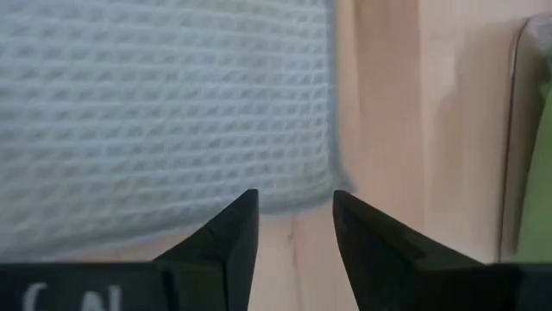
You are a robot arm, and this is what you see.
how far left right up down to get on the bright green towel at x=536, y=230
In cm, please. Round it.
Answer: right 18 centimetres, then down 7 centimetres
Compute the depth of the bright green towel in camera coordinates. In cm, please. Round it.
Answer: 20 centimetres
